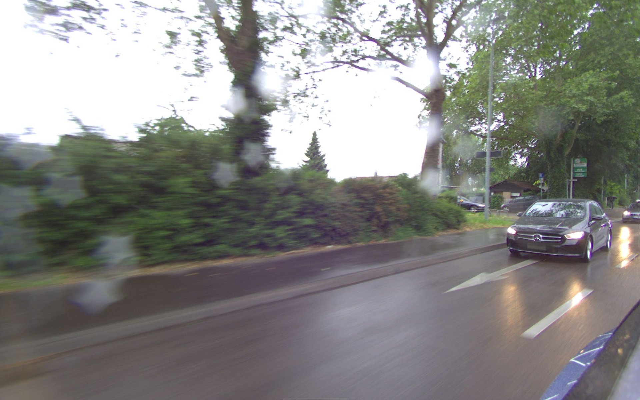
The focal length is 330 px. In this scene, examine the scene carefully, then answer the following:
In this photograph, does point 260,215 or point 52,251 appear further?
point 260,215

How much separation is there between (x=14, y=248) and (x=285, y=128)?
13007mm

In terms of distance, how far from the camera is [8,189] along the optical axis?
199 inches

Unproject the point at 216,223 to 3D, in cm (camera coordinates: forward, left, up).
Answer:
(681, 204, -54)

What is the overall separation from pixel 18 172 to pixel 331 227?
260 inches

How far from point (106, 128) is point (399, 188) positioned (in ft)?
27.9

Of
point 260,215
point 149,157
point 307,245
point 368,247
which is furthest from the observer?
point 368,247

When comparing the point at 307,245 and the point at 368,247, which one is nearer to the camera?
the point at 307,245

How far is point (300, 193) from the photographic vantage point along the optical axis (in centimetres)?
894

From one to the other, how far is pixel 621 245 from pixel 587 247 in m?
4.19

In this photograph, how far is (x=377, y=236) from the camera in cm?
1029

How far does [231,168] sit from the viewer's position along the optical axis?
24.3 feet

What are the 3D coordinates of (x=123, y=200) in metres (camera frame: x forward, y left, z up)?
(5.85, 3.40, -0.07)

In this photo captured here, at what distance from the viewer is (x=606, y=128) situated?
32759 mm

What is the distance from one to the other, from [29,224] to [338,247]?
631 centimetres

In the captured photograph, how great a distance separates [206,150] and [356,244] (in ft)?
15.9

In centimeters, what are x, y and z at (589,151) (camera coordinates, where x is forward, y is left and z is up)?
(3519, -2907, 459)

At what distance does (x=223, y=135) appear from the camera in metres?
7.99

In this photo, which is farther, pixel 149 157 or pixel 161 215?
pixel 149 157

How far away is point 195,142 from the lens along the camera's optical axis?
22.9 ft

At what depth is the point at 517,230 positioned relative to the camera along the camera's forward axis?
29.4 feet

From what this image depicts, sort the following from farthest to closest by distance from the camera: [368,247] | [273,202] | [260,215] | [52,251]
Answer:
[368,247]
[273,202]
[260,215]
[52,251]

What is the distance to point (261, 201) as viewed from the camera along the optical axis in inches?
323
